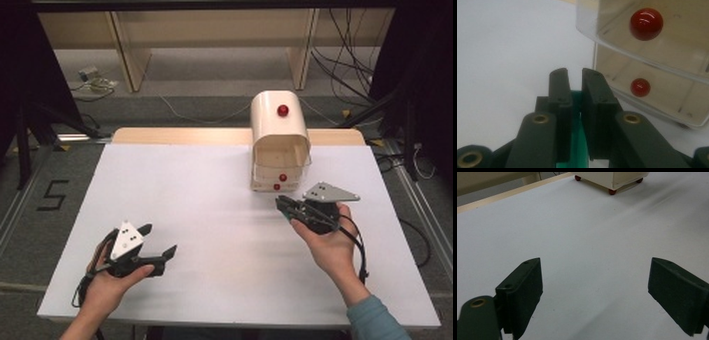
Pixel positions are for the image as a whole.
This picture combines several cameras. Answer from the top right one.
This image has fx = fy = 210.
the red round knob @ (x=646, y=24)_width:
0.016 m
the red round knob @ (x=646, y=24) distance from lens:
0.108 m
